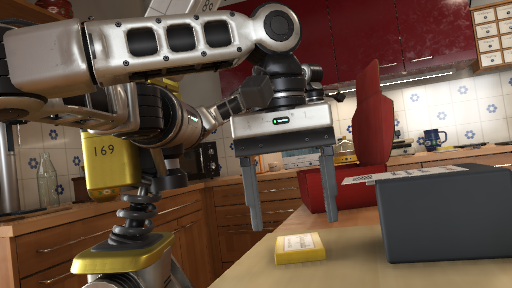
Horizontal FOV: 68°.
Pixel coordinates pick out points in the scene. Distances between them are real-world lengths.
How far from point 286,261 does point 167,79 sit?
0.622m

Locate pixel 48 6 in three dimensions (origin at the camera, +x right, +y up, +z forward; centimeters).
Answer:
(-106.3, 70.5, 195.2)

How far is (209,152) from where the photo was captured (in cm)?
266.8

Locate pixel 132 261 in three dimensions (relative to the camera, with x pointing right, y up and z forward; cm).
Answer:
(-24.3, -23.2, 75.1)

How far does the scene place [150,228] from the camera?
0.873 metres

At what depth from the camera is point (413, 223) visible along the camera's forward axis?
13.25 inches

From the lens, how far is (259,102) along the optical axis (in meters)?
0.352

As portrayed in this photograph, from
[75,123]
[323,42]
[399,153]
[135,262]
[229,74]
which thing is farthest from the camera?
[229,74]

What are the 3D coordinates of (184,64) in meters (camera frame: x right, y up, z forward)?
(-0.073, 0.081, 0.389)

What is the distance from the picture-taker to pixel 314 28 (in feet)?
8.126

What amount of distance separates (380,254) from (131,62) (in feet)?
1.015

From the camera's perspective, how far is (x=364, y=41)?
2390 millimetres

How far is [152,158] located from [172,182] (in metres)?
0.070

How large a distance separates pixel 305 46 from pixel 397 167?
3.213ft

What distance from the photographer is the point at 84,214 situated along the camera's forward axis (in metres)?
1.358

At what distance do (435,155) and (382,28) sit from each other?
868 millimetres

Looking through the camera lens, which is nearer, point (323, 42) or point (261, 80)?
point (261, 80)

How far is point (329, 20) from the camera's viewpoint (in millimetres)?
2468

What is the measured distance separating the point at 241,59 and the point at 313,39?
217.5 centimetres

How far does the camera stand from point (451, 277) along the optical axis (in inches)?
11.54

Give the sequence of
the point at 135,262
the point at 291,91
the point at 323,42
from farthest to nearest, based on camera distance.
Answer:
the point at 323,42
the point at 135,262
the point at 291,91

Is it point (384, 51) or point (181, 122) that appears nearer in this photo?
point (181, 122)

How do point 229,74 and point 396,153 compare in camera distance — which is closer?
point 396,153
